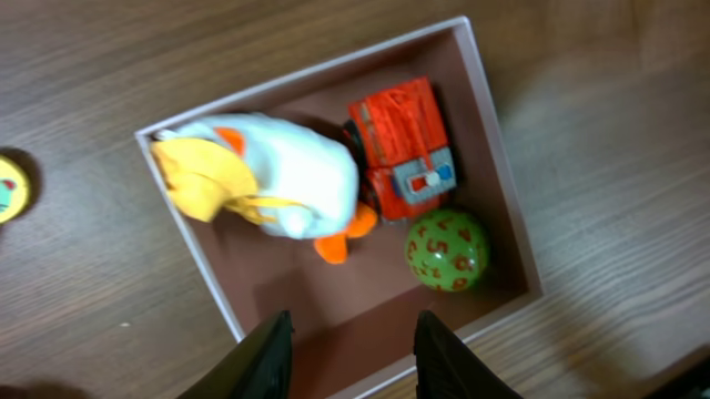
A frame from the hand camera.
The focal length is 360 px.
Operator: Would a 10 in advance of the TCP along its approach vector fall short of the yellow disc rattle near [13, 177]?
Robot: No.
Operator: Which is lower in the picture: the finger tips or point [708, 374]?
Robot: In the picture, point [708, 374] appears lower than the finger tips.
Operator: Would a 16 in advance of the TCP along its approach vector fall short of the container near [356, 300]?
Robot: No.
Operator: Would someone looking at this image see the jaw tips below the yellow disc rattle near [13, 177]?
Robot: Yes.
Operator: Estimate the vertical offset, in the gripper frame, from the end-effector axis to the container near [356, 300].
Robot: It's 5.5 in down.
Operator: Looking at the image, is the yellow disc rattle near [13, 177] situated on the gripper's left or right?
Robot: The yellow disc rattle near [13, 177]? left.
